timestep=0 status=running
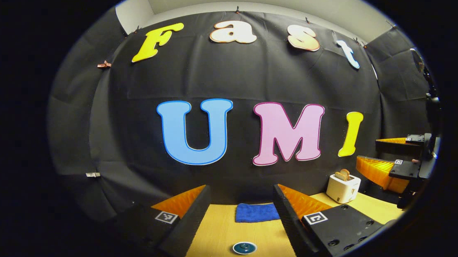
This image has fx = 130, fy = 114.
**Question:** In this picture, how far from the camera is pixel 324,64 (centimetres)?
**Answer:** 50.3 centimetres.

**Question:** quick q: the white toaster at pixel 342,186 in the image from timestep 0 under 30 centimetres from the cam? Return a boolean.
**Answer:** False

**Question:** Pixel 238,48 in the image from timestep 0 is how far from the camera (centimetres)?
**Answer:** 52.7 centimetres.

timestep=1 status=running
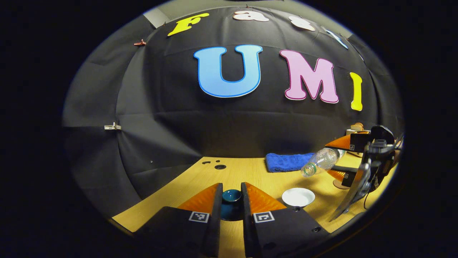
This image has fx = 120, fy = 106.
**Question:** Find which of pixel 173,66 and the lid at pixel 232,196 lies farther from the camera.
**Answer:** Pixel 173,66.

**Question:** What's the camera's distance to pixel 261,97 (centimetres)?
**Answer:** 50.0 centimetres.

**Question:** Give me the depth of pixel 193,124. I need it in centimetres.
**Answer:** 58.3 centimetres.

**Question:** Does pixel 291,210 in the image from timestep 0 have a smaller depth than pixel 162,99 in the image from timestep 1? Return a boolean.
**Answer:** True

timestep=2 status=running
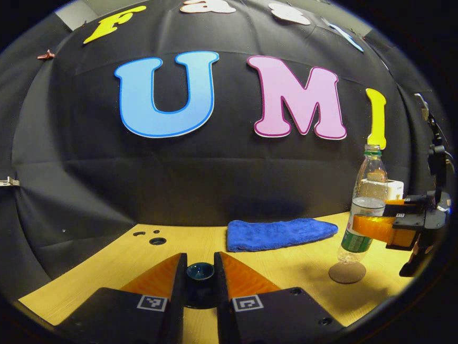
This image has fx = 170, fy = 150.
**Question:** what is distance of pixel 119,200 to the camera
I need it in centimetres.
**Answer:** 53.0 centimetres.

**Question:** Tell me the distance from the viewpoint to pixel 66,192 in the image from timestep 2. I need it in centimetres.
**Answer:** 43.0 centimetres.

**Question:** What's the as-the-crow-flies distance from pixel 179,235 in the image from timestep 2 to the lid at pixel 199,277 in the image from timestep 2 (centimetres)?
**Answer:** 49.6 centimetres.

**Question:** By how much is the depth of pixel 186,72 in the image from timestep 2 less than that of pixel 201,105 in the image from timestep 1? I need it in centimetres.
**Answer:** 11.5 centimetres.

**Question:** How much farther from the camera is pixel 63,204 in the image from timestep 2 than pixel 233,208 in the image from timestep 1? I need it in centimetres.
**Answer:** 32.1 centimetres.

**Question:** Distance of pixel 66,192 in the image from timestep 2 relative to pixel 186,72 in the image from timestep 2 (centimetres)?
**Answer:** 66.9 centimetres.

